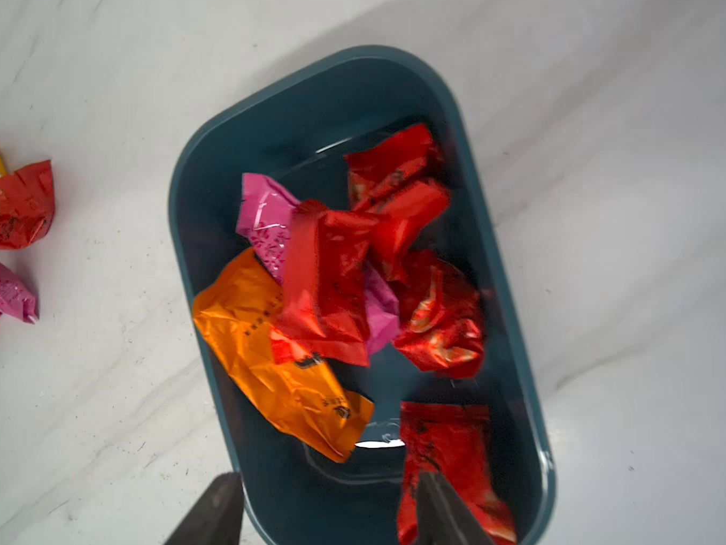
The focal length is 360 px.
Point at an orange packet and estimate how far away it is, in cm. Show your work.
Position in the image: (298, 398)
Edges: (216, 280), (350, 453)
Size in pixels = sqrt((350 - 216)^2 + (453 - 280)^2) = 219 px
Real size ≈ 12.5 cm
Depth = focal length * real size / size in pixels = 360 * 12.5 / 219 = 20.5 cm
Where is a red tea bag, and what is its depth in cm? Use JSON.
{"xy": [441, 339], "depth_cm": 18.1}
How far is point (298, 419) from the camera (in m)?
0.220
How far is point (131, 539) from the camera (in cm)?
32.3
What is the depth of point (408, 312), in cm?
18.7
